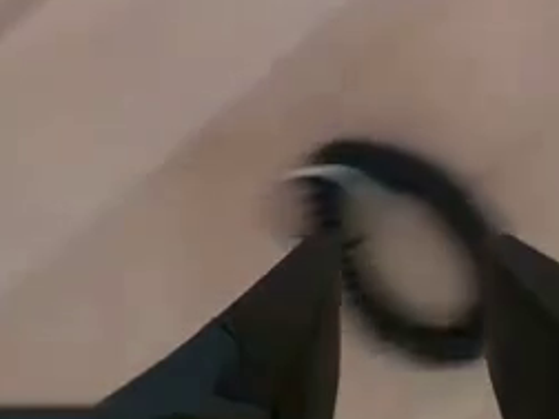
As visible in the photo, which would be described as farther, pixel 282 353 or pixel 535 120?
pixel 535 120

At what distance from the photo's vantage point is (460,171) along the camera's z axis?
16.3 cm

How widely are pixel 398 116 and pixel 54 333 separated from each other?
0.10 meters

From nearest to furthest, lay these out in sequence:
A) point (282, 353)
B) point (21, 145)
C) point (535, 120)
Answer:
point (282, 353) < point (535, 120) < point (21, 145)

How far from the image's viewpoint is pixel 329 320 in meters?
0.09

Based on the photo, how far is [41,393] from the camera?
7.52 inches

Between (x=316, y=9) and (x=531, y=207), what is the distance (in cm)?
6.7

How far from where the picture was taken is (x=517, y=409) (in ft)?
0.29

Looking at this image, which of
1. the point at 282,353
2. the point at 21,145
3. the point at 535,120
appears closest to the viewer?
the point at 282,353

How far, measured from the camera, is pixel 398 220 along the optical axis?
0.551 ft

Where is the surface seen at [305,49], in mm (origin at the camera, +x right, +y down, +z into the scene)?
(6, -37, 163)

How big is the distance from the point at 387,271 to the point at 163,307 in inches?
2.18

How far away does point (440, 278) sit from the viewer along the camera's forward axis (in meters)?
0.17

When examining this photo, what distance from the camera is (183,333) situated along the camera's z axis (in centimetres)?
18.2

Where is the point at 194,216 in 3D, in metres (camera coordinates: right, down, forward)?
(-0.020, 0.001, 0.175)

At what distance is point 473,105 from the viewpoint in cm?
16.0

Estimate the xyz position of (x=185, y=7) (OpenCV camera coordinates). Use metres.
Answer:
(-0.022, -0.047, 0.166)

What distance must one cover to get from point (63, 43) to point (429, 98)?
3.42 inches

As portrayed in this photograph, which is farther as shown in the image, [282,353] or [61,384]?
[61,384]

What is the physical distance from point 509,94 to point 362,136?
0.114ft

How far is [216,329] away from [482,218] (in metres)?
0.10

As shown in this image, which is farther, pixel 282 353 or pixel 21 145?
pixel 21 145

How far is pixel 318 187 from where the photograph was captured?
0.17 metres
